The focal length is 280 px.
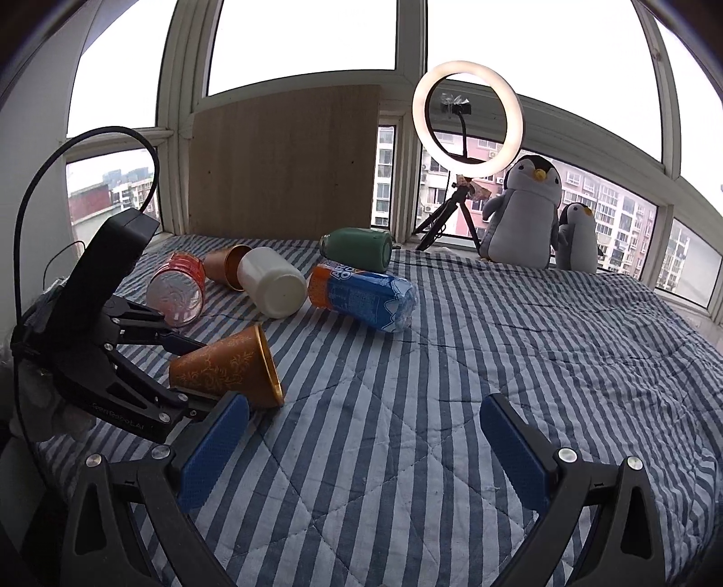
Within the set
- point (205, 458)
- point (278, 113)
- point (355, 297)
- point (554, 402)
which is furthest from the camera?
point (278, 113)

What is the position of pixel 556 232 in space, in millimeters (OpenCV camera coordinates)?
(473, -196, 540)

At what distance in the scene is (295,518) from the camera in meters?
0.142

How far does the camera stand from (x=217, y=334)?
314mm

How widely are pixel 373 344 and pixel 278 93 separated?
2.164 ft

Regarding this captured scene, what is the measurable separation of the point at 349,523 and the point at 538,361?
0.276 m

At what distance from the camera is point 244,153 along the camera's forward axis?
0.589 metres

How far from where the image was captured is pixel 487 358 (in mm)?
291

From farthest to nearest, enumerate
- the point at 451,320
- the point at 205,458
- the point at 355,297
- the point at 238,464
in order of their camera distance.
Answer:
the point at 451,320 > the point at 355,297 > the point at 238,464 > the point at 205,458

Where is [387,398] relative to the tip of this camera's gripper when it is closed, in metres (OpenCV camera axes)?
(0.021, 0.040, 0.112)

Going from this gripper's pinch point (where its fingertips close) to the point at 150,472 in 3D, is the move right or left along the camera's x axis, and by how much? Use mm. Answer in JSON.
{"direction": "left", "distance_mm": 59}

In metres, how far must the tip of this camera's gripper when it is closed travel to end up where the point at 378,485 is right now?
0.092

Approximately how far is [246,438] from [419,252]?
49.9cm

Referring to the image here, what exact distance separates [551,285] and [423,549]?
0.540 metres

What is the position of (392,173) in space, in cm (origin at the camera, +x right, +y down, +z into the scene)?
(7.5, -36.3, 65.6)

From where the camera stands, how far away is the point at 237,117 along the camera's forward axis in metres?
0.551

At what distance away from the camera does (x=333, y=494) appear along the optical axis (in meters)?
0.161

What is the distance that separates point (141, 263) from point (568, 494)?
784mm

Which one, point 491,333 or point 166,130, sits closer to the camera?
point 491,333

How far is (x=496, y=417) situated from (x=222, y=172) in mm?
803

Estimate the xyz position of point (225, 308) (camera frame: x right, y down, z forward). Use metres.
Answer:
(-0.198, -0.007, 0.368)

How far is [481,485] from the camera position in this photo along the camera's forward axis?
0.163 metres

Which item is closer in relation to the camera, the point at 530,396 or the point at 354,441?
the point at 354,441

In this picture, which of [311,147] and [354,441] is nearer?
[354,441]

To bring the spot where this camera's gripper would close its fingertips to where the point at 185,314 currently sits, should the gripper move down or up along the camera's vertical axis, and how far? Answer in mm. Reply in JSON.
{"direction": "up", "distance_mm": 35}

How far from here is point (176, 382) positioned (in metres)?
0.175

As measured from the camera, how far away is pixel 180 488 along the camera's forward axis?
0.176 feet
